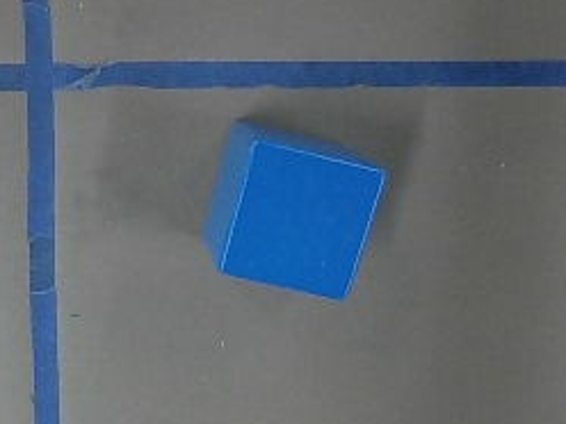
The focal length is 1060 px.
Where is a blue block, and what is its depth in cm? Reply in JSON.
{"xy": [297, 201], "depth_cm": 36.5}
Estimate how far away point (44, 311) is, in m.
0.42
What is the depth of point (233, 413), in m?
0.44
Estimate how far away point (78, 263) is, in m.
0.42
